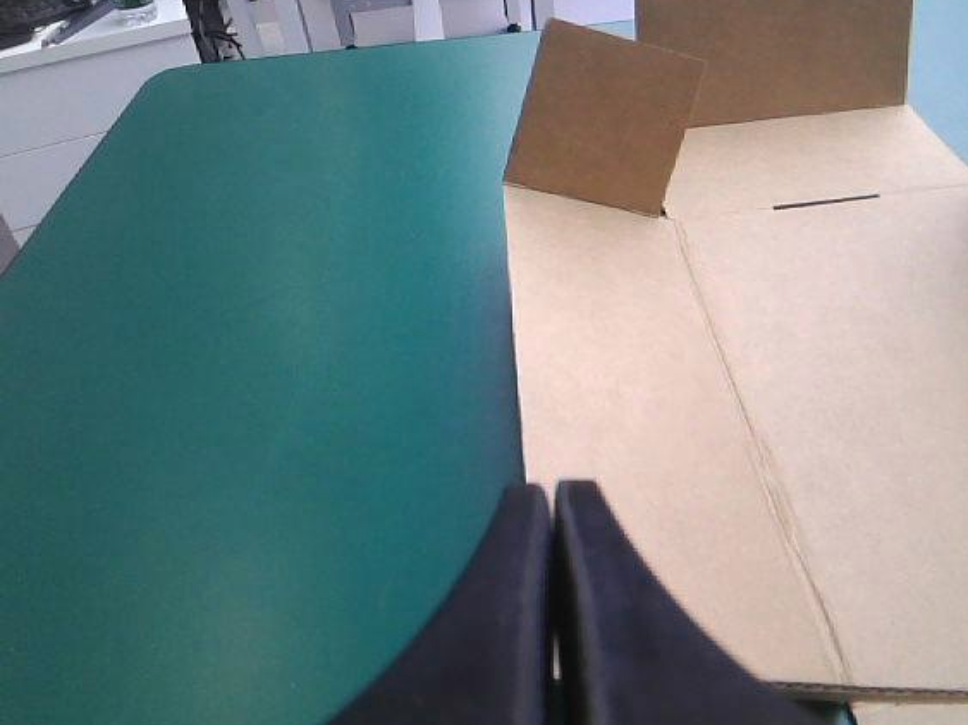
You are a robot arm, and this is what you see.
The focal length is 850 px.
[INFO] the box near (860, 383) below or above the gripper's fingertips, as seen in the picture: above
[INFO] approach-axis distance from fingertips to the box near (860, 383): 23.6 cm
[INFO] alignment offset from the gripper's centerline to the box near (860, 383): right by 13.8 cm, down by 8.5 cm
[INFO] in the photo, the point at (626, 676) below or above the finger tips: below
